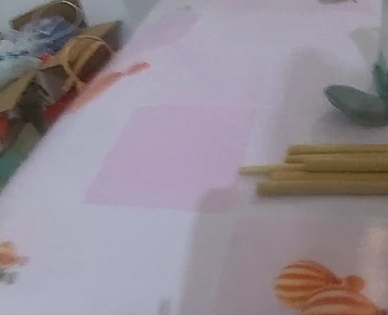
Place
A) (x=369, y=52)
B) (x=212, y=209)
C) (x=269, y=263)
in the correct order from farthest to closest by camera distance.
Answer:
(x=369, y=52) → (x=212, y=209) → (x=269, y=263)

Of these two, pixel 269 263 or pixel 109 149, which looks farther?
pixel 109 149

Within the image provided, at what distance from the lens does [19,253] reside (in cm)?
18.9

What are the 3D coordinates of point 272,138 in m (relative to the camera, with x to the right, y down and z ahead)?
(0.044, -0.011, 0.195)

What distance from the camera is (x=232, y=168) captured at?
186mm

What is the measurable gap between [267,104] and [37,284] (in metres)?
0.175

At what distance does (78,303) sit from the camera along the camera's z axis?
0.149m

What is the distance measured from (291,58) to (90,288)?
221 mm

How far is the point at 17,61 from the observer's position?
916 mm

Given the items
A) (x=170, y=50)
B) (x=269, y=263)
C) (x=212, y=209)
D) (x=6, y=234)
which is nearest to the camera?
(x=269, y=263)

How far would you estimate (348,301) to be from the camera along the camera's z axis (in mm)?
113

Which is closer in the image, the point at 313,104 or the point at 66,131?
the point at 313,104

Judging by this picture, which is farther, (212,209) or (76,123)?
(76,123)

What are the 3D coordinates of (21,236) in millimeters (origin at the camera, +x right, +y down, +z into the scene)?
(-113, 42, 200)

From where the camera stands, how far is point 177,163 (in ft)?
0.663

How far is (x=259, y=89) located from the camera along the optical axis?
240mm

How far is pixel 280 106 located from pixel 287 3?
0.228 meters

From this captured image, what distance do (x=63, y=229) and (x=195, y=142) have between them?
3.69 inches

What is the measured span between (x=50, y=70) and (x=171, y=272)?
92.3cm

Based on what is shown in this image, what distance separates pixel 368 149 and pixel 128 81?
22.3 cm

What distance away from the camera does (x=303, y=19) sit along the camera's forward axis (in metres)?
0.333

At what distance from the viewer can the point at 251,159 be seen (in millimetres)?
187

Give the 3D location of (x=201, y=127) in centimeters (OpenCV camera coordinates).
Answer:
(0.4, -1.9, 22.3)
